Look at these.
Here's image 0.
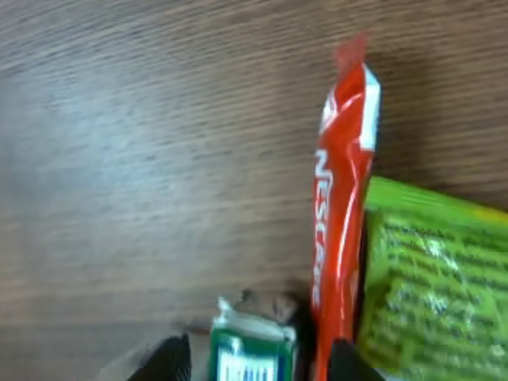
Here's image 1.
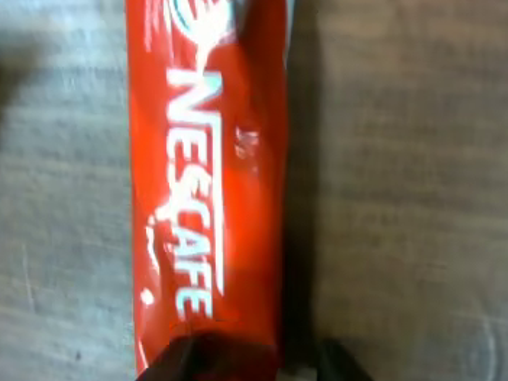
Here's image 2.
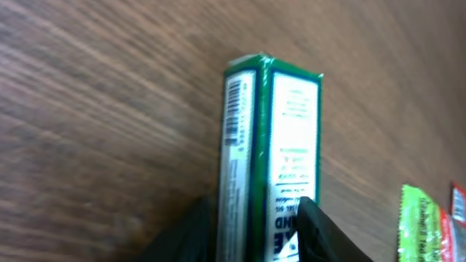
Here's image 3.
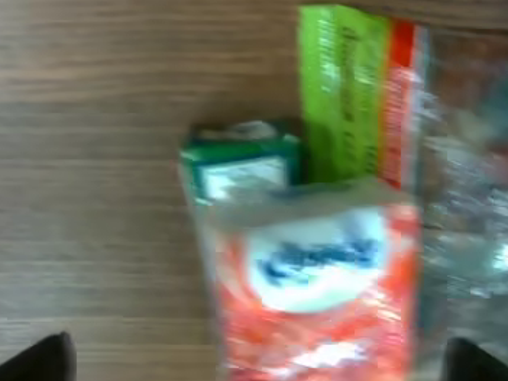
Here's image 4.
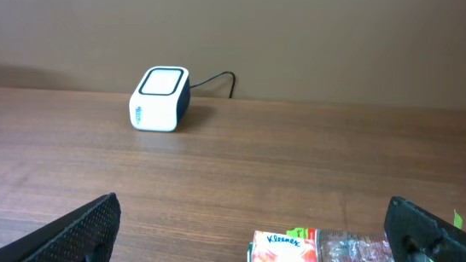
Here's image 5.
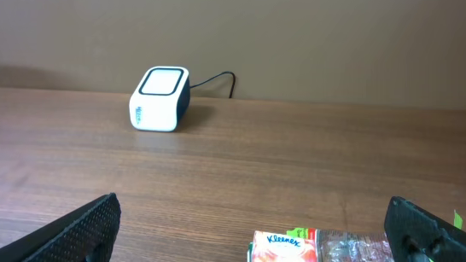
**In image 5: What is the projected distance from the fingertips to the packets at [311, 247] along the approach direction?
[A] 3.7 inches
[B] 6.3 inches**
[A]

